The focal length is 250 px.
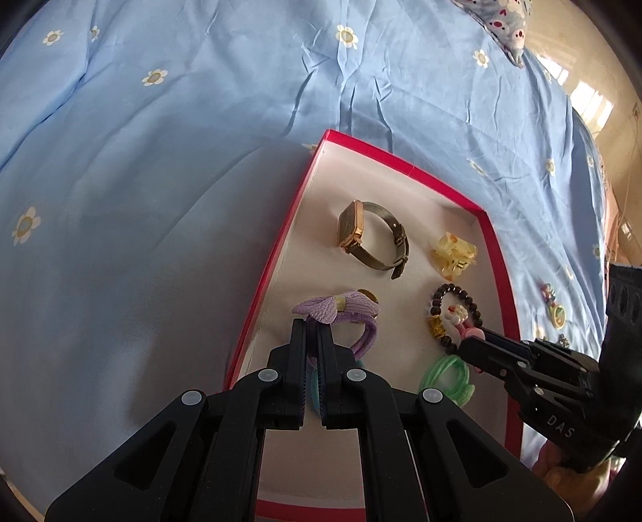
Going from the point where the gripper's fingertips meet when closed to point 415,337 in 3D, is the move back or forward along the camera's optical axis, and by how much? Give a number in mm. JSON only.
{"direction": "forward", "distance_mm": 25}

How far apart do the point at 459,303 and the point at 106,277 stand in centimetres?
26.8

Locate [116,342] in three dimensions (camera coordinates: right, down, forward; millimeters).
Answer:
(-97, 40, 92)

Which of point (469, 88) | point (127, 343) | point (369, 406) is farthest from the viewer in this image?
point (469, 88)

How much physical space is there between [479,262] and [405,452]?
0.787 ft

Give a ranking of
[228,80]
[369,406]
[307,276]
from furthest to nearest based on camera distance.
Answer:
[228,80] → [307,276] → [369,406]

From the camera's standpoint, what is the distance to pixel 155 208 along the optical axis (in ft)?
0.510

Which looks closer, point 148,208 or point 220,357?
point 220,357

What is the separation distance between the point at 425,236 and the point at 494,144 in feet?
1.307

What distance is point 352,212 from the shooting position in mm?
171

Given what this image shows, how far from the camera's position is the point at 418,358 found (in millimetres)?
147

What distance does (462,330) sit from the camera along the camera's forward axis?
15.4 centimetres

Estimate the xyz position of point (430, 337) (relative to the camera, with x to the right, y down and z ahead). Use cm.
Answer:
(8.8, 5.3, 15.9)

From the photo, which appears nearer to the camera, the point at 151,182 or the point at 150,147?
the point at 151,182

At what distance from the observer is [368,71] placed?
32.0cm

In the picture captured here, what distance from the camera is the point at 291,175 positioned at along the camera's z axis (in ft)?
0.640

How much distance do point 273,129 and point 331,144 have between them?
0.087 meters

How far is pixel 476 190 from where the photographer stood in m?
0.293

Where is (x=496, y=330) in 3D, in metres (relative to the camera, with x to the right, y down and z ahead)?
(0.170, 0.060, 0.172)

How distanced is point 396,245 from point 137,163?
9.82 inches

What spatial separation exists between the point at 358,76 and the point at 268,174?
30.2 centimetres

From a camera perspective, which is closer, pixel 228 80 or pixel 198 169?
pixel 198 169

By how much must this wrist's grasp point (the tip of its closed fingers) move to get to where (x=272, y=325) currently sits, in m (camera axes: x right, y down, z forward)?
(-0.020, -0.001, 0.004)

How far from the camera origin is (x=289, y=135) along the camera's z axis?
261mm

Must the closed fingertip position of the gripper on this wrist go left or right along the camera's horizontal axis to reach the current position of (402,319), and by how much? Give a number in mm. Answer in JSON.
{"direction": "right", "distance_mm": 64}

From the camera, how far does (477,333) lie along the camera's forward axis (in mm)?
141

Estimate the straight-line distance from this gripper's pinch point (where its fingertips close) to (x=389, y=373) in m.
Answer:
0.060
